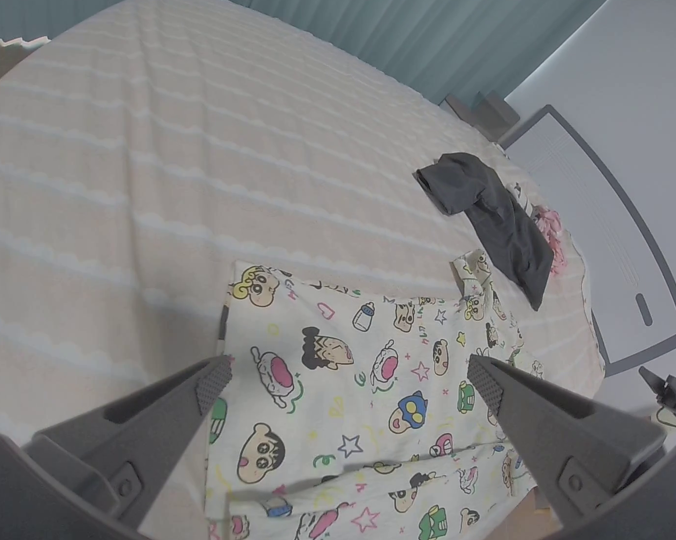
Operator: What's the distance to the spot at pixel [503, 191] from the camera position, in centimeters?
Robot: Around 58.8 centimeters.
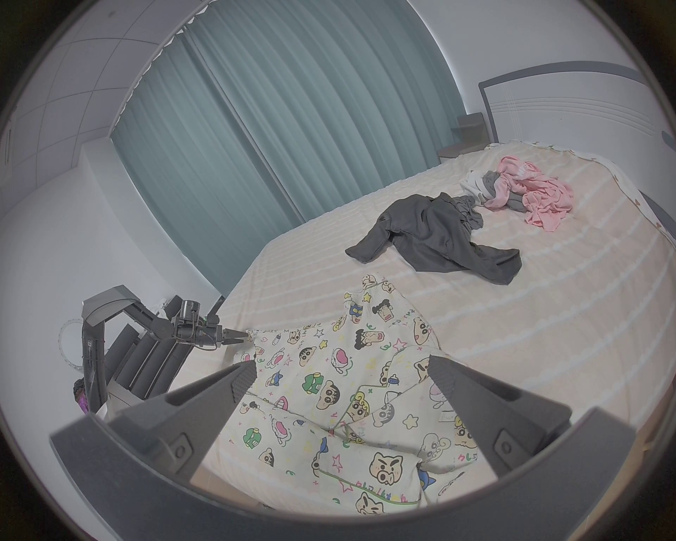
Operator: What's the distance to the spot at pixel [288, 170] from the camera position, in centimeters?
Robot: Around 137.9 centimeters.
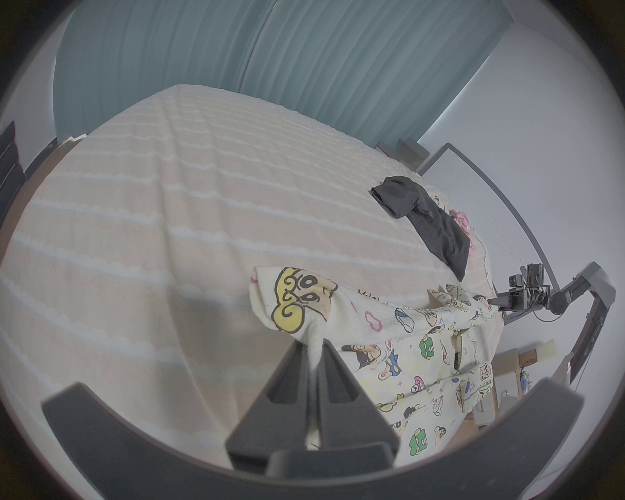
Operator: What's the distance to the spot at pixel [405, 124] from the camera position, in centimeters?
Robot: Around 127.8 centimeters.
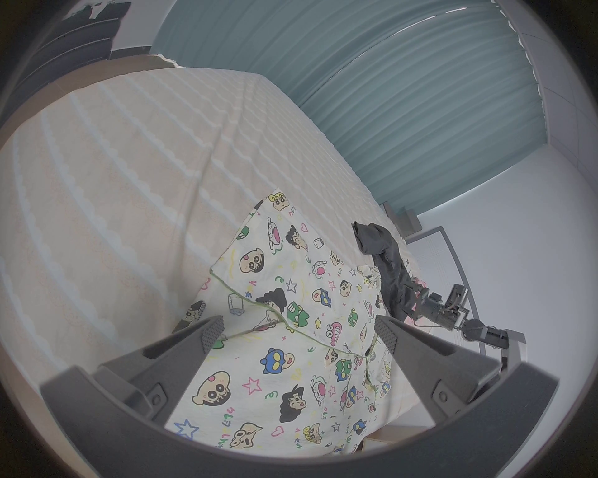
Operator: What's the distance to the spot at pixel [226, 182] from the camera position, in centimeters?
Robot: Around 27.0 centimeters.
